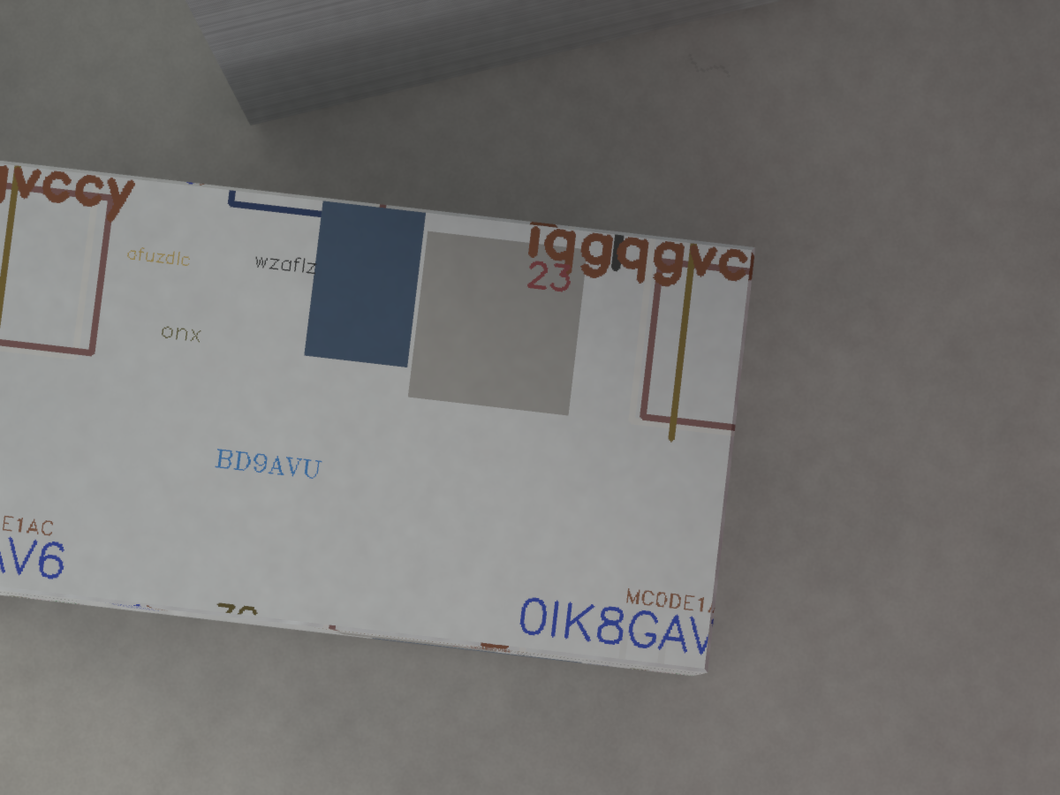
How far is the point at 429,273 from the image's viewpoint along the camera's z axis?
2.702 feet

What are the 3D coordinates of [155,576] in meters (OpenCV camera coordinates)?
(-0.082, 0.039, 0.818)

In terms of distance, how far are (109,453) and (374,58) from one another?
0.382 ft

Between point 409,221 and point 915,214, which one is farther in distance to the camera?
point 915,214

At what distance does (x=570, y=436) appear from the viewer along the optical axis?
32.30 inches

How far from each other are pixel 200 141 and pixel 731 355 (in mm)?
168

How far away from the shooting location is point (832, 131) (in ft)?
3.011

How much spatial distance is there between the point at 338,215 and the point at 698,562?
0.362 feet

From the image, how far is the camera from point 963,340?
2.997ft

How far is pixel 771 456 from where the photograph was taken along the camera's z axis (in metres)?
0.911

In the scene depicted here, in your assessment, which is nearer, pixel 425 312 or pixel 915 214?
pixel 425 312

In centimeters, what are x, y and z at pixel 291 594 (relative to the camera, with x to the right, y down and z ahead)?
(-5.2, 4.3, 81.8)

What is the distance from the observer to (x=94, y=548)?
819mm

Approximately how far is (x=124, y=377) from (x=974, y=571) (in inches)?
8.71

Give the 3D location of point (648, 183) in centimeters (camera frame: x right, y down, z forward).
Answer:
(2.9, -5.3, 91.7)

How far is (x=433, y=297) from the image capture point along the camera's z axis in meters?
0.823

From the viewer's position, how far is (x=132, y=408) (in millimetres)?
821

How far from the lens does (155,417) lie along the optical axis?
2.694ft

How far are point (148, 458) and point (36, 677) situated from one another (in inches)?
4.31

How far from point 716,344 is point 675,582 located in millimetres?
53
